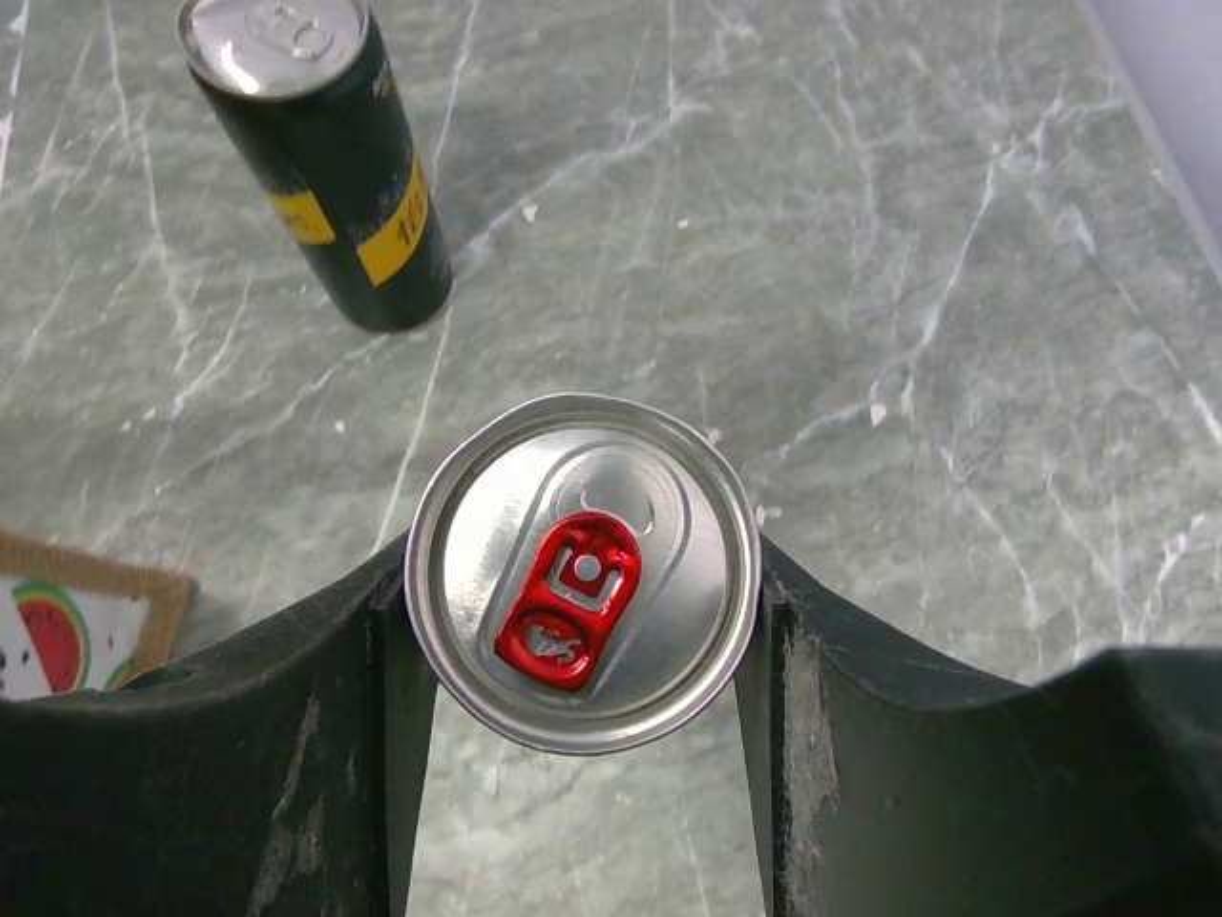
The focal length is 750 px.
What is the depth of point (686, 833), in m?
0.279
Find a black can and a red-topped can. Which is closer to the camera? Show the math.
Black can: pixel (294, 77), depth: about 21.5 cm
Red-topped can: pixel (583, 562), depth: about 11.6 cm
Comparison: 11.6 < 21.5
Answer: red-topped can
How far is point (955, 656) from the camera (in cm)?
30.6
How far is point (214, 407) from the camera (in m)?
0.332
